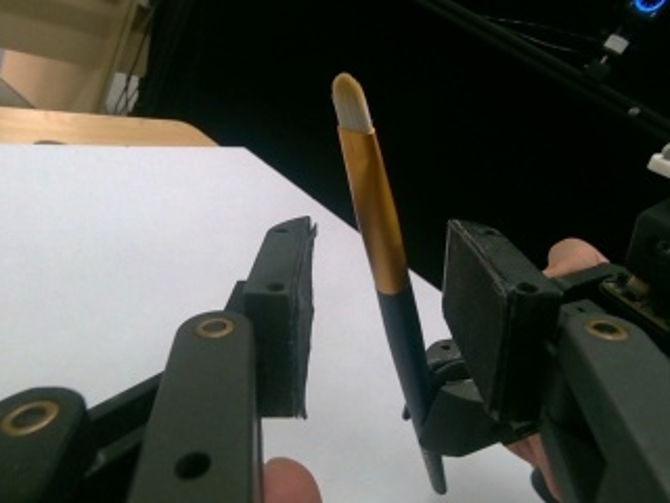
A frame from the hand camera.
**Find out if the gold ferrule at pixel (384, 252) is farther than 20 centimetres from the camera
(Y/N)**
N

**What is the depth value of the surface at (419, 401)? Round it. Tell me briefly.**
Roughly 12 centimetres.

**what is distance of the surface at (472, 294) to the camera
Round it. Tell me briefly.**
Roughly 9 centimetres from the viewpoint.

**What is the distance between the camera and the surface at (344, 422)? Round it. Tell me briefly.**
Depth: 29 centimetres.

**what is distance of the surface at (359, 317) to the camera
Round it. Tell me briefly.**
It's 41 centimetres away.

